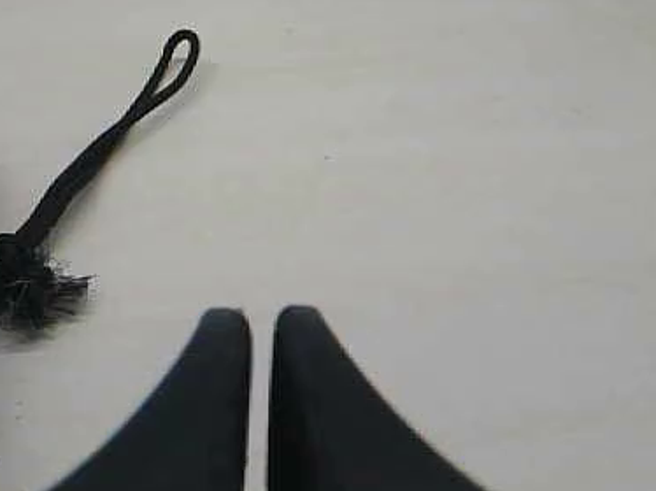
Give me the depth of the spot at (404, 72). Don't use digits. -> fifty-six centimetres
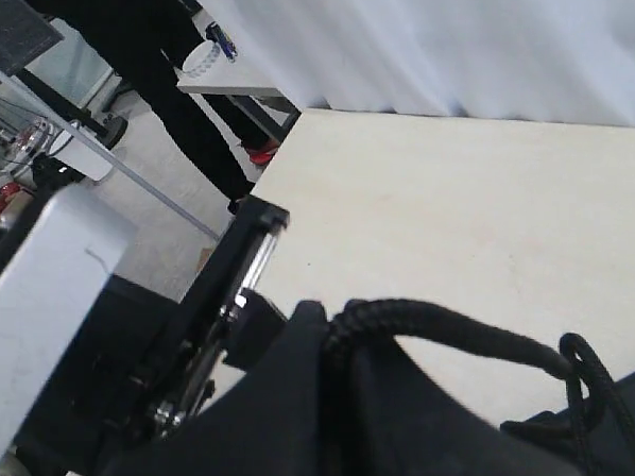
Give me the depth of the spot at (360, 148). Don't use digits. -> sixty-six centimetres
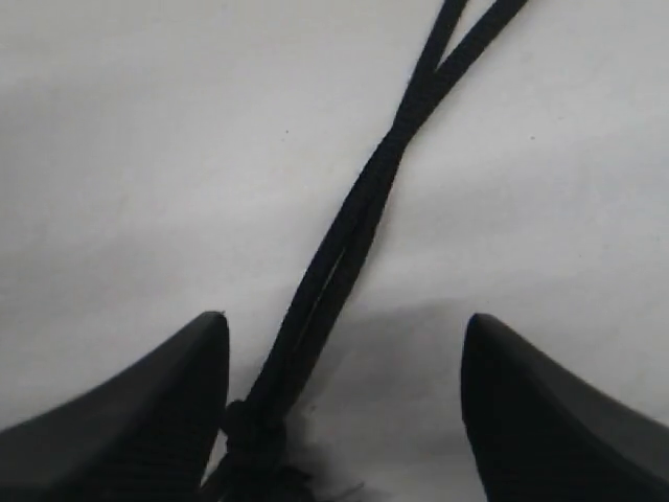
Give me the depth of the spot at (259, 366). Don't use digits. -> eighteen centimetres
